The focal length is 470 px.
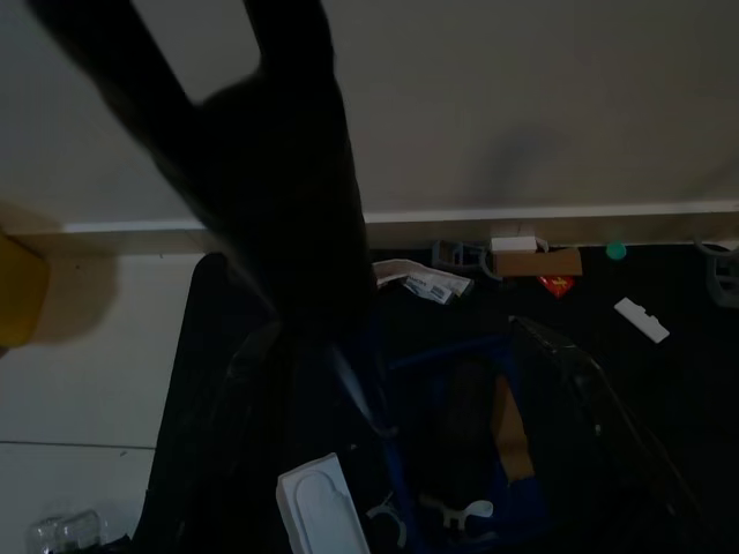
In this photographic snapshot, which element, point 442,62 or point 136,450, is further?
point 136,450

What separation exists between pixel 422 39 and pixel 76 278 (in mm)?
734

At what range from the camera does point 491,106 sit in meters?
0.508

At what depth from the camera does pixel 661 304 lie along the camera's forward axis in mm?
672

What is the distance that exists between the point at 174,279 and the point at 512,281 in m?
0.558

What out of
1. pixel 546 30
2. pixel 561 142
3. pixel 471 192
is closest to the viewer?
pixel 546 30

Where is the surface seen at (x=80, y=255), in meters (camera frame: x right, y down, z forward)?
(-0.531, -0.039, 0.837)

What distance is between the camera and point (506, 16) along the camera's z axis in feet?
1.374

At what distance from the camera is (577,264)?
70.3cm

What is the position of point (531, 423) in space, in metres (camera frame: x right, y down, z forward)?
(0.031, 0.029, 0.093)

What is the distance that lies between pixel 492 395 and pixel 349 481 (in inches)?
8.85

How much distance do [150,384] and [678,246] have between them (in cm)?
83.9

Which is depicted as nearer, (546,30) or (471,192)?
(546,30)

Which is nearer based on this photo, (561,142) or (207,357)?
(561,142)

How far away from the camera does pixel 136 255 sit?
828 mm

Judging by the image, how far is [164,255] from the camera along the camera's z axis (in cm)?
82.1

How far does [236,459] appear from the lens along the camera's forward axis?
0.067 m

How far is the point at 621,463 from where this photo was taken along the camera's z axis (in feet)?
0.217

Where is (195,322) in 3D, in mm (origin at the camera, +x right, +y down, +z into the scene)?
(-291, 73, 758)

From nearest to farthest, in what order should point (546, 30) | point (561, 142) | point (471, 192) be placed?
1. point (546, 30)
2. point (561, 142)
3. point (471, 192)

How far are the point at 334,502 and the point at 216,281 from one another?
39.5 cm

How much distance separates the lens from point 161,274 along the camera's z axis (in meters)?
0.810

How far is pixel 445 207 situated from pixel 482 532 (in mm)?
430
